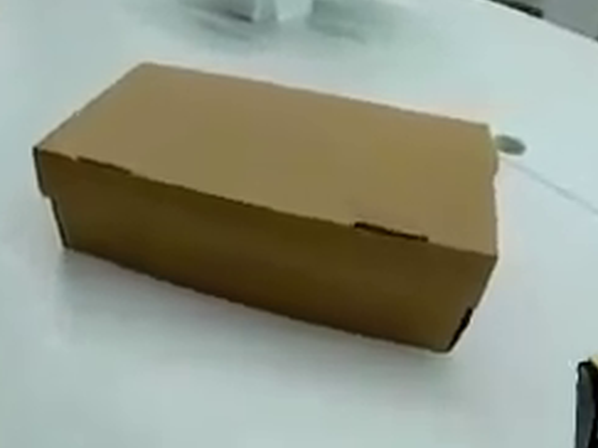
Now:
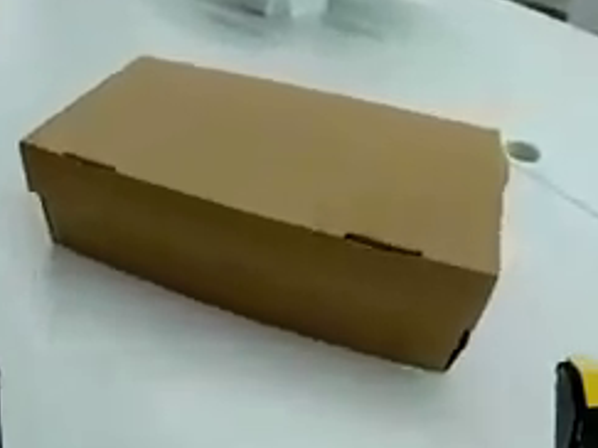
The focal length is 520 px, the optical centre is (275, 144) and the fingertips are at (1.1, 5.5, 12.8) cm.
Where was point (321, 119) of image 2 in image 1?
[321, 118]
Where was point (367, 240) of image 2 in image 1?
[375, 227]
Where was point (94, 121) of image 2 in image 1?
[104, 126]
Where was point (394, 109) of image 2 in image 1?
[386, 107]
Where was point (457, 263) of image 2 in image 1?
[460, 246]
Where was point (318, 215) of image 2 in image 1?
[324, 207]
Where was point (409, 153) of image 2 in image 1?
[406, 148]
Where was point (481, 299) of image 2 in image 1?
[481, 280]
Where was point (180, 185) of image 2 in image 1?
[193, 184]
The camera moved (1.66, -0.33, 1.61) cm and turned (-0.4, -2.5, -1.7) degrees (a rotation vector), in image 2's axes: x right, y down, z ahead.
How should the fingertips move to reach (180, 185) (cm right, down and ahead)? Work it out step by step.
Same point in image 1: (193, 184)
Lens distortion: small
Without the rotation = (193, 184) rotated by (0.4, 2.5, 1.7) degrees = (215, 178)
Parallax in x = 215 - 180 = 35 px
Pixels from centre = 215 - 275 = -60 px
Depth = (focal length * move right - pixels from centre * move ahead) / parallax = (520 * 1.66 - (-60) * 1.61) / 35 = (863.2 - (-96.6)) / 35 = 959.8 / 35 = 27.4 cm
Right of the camera = (x - centre x) * depth / focal length = (180 - 275) * 27.4 / 520 = -5.0 cm
Down from the camera = (y - centre y) * depth / focal length = (185 - 144) * 27.4 / 520 = 2.2 cm
Offset = (right, down, depth) - fingertips = (-5.0, 2.2, 27.4) - (1.1, 5.5, 12.8) = (-6.1, -3.3, 14.6) cm
Would the fingertips close on that exact spot? no
